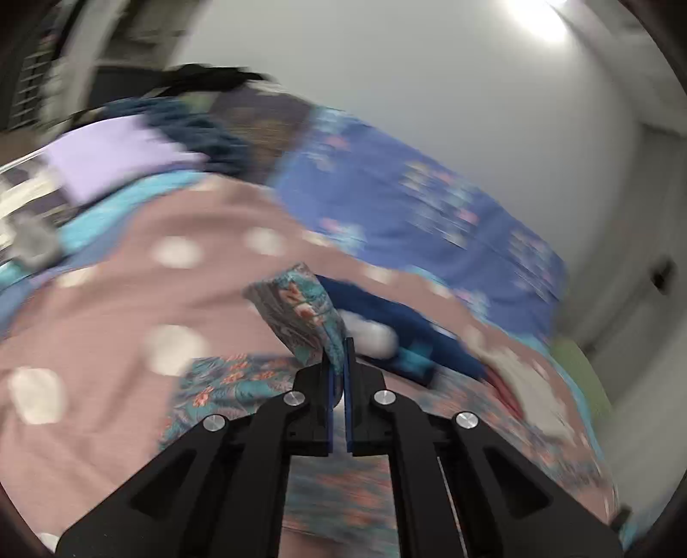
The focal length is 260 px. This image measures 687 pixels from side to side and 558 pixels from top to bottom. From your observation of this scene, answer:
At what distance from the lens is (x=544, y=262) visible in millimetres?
1036

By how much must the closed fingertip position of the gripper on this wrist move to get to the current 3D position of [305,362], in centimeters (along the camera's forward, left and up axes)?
(1.0, 2.0, -1.1)

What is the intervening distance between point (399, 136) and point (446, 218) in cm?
41.3

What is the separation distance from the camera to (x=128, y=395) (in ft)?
0.569

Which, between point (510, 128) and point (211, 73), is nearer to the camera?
point (211, 73)

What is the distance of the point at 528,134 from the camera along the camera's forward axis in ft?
3.011

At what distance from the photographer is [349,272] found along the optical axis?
63.4cm

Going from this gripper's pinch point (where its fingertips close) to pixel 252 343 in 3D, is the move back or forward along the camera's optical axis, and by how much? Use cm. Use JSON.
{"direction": "forward", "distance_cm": 18.4}

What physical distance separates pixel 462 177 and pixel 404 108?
15.67 inches

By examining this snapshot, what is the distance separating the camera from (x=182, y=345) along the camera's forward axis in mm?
256

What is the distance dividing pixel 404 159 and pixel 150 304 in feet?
3.170

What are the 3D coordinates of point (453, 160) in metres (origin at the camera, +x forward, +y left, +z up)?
(1.028, -0.506, 0.533)

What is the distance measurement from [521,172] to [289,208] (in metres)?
1.135

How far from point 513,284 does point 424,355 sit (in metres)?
0.926

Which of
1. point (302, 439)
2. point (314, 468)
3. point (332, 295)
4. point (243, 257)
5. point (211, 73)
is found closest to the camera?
point (302, 439)

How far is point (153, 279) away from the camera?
0.300 m

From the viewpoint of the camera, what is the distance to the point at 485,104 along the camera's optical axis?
0.895m

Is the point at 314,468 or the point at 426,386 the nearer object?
the point at 314,468

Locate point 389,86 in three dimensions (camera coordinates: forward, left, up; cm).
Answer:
(92.4, -21.4, 85.2)

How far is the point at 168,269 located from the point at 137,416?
0.228m

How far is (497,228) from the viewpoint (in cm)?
99.3

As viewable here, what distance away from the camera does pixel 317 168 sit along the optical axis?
2.885 feet

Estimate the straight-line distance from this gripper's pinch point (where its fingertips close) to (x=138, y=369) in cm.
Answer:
22.8

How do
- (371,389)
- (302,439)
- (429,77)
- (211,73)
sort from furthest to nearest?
(429,77), (211,73), (371,389), (302,439)

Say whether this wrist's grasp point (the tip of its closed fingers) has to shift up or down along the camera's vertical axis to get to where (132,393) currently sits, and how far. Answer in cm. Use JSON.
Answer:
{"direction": "down", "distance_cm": 7.7}

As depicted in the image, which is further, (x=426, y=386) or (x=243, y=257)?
(x=243, y=257)

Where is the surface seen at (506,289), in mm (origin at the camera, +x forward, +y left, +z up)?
(1012, -739, -47)
